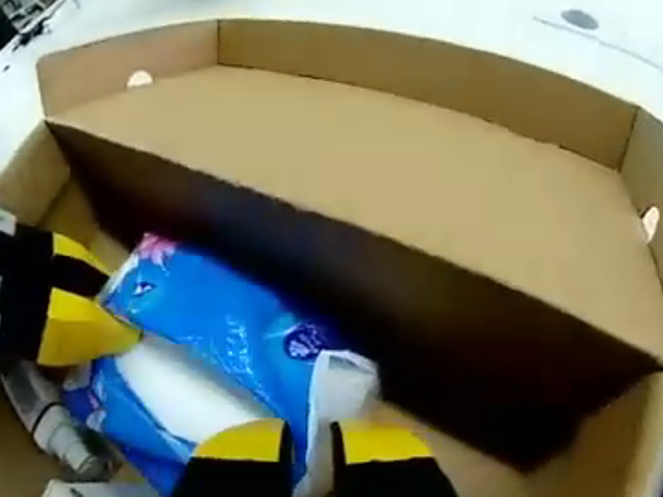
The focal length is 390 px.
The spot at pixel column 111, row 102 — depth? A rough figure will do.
8 in.
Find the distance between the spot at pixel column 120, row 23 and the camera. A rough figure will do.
19 in.
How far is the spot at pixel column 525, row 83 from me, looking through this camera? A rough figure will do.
7 in.
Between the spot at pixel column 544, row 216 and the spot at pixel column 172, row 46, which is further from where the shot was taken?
The spot at pixel column 172, row 46.
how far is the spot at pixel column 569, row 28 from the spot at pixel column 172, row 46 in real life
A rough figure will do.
13 in.
